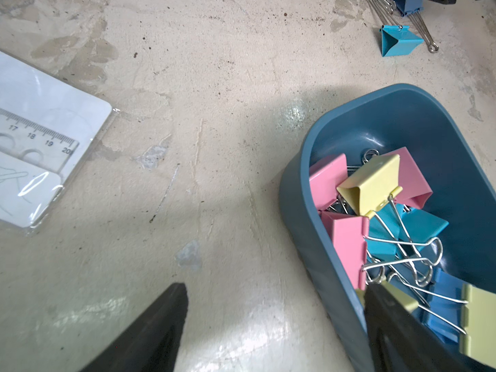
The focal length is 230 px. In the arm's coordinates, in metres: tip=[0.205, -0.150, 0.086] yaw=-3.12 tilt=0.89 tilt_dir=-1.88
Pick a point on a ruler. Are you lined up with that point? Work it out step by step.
Ruler: pixel (18, 132)
Going straight down, the gripper lands at: (243, 279)
Gap right in the picture: about -0.135 m
Gap up in the picture: about 0.076 m
Picture right, in the arm's axes = (cos(yaw), sin(yaw)) = (cos(-3.12), sin(-3.12)) = (-1.000, -0.022)
Picture up, in the arm's axes = (-sin(yaw), cos(yaw)) = (0.022, -1.000)
Move = gap right * picture right + gap up * picture up = -0.135 * (-1.000, -0.022) + 0.076 * (0.022, -1.000) = (0.137, -0.073) m
Target = tip + move = (0.205, -0.150) + (0.137, -0.073) = (0.342, -0.223) m
Distance to move = sqrt(0.137^2 + (-0.073)^2) = 0.155 m
Lined up (within 0.02 m)? 0.155 >= 0.02, so no
